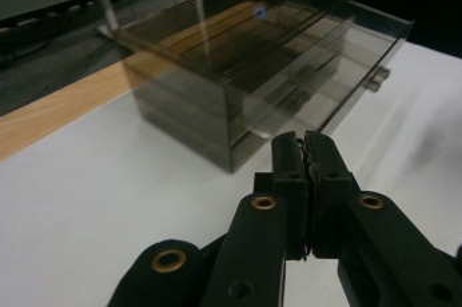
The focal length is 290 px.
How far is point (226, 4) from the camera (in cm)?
35.0
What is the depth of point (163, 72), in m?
0.244
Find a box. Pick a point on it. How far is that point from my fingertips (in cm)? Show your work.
Where the fingertips would meet: pixel (297, 166), depth ≈ 11.4 cm
Box: pixel (210, 87), depth ≈ 21.8 cm
Forward = object depth - fingertip depth = 21.8 - 11.4 = 10.4 cm
Right of the fingertips ≈ -5.6 cm
Down from the fingertips ≈ -5.2 cm
Straight-line distance = sqrt(forward^2 + right^2 + down^2) = sqrt(10.4^2 + (-5.6)^2 + (-5.2)^2) = 12.9 cm
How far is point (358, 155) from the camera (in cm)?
31.2
